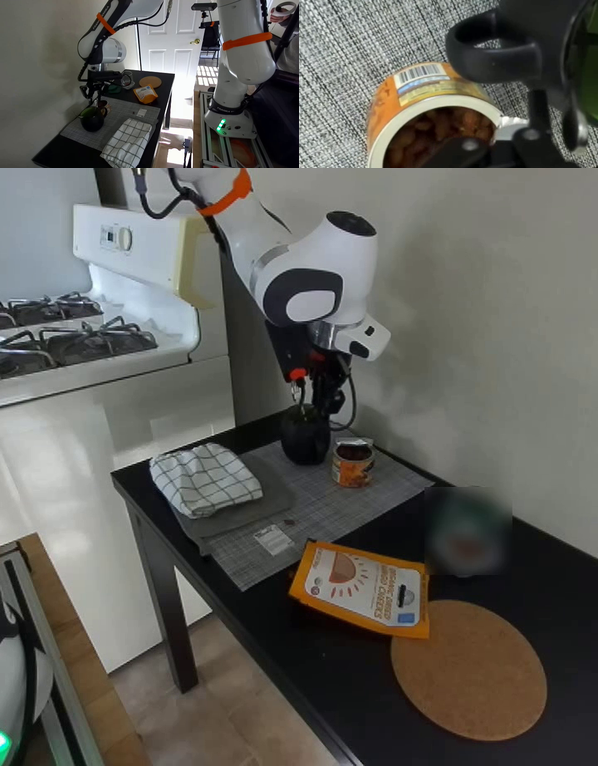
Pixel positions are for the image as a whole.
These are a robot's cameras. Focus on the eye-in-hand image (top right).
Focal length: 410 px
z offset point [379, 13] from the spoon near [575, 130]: 86 millimetres
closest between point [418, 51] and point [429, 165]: point [429, 165]
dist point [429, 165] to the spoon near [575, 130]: 84 millimetres
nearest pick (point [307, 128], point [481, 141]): point [481, 141]
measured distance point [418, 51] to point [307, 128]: 85 millimetres
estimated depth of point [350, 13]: 254 millimetres
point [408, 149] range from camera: 254 millimetres
